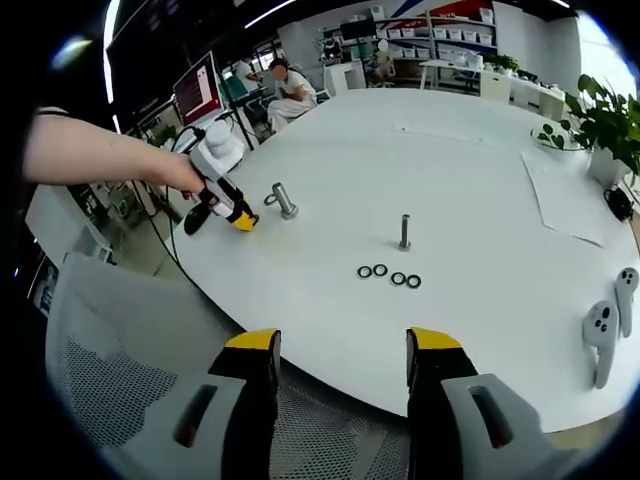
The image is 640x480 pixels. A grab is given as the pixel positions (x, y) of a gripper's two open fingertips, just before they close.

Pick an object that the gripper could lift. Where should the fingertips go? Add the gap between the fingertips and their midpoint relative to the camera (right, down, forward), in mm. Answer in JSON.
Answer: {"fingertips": [[269, 203], [297, 197]], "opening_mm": 53, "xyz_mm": [-90, -65, 352]}

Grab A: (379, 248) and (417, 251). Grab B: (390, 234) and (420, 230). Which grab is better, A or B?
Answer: B

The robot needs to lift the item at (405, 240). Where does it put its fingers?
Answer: [[387, 232], [424, 232]]

